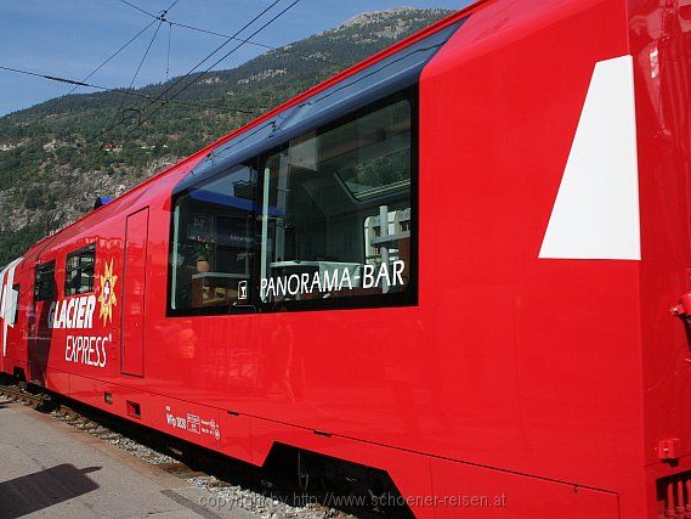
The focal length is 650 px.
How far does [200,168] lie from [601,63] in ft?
13.6

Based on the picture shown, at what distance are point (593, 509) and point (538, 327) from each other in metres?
0.70

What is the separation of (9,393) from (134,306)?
9.11 meters

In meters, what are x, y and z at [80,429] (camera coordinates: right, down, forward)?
(-3.78, 2.43, 9.30)

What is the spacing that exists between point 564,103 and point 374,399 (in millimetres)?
1732

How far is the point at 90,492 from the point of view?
5.53 meters

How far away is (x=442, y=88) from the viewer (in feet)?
10.5

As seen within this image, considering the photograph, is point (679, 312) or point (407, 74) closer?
point (679, 312)

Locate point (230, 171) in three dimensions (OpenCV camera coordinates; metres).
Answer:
(-0.92, -0.70, 5.20)

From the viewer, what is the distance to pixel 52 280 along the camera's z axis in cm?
1031

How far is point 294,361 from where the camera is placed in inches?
160

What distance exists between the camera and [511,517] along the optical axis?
8.95ft

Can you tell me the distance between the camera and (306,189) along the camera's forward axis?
426 cm

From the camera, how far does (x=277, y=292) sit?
4.34 metres

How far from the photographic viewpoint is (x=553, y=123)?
2651 millimetres

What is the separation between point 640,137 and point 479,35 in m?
1.07

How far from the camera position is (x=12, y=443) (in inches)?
315

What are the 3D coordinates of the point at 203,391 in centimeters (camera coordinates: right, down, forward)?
(-115, 107, 526)

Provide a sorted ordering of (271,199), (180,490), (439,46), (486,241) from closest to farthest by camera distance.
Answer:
(486,241) < (439,46) < (271,199) < (180,490)

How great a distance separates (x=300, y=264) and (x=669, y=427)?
2411mm

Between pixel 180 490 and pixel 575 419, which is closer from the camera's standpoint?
pixel 575 419

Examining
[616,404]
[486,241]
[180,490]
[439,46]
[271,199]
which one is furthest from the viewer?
[180,490]

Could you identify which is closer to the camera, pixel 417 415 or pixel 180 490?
pixel 417 415
